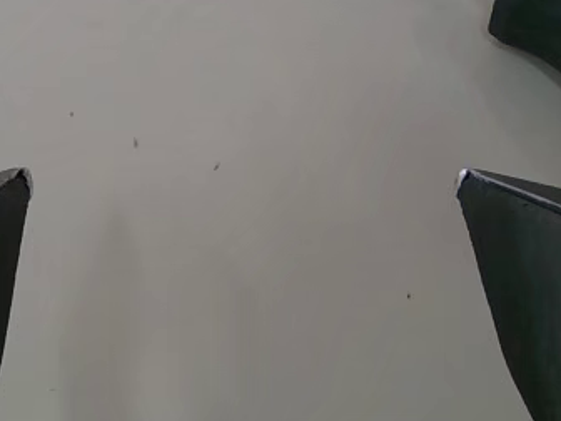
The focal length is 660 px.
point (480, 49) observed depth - 15.9 centimetres
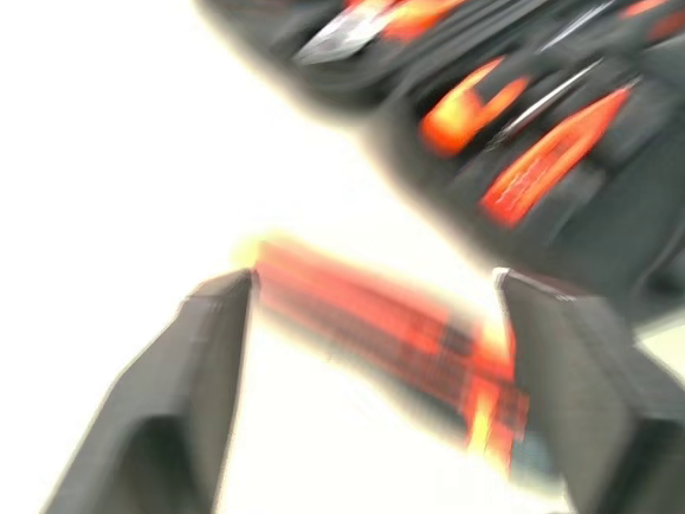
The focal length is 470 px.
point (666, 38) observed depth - 25.4 centimetres
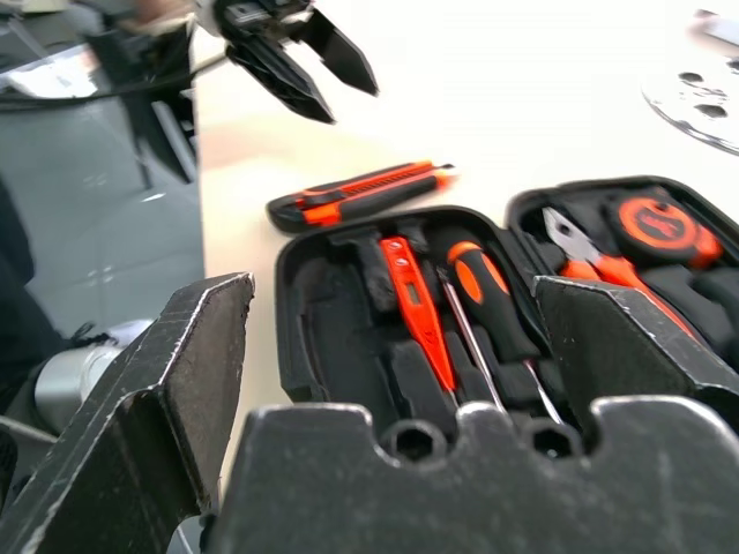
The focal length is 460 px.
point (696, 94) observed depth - 44.3 centimetres
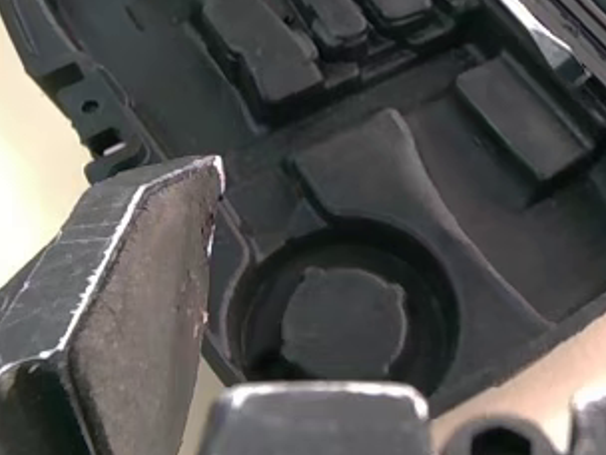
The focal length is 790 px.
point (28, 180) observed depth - 25.4 centimetres
